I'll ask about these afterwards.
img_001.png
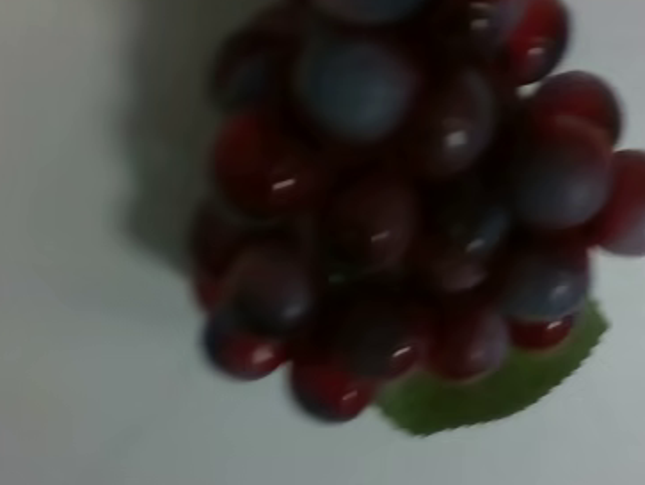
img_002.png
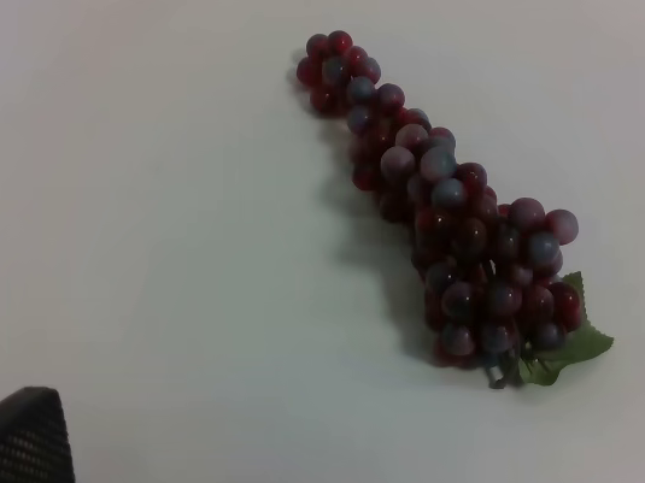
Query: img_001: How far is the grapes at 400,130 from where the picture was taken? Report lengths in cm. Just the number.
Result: 17.3
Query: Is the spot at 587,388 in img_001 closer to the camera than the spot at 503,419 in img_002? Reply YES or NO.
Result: YES
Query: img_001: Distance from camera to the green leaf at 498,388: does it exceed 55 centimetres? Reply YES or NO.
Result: NO
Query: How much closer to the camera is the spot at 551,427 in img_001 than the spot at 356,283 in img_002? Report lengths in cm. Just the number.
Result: 14.4
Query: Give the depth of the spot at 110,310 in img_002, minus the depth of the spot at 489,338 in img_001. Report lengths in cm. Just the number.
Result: 20.6
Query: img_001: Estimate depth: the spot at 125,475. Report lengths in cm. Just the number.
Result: 25.5
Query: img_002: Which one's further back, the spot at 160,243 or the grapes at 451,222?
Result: spot at 160,243
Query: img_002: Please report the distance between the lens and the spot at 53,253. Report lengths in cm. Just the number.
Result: 42.8
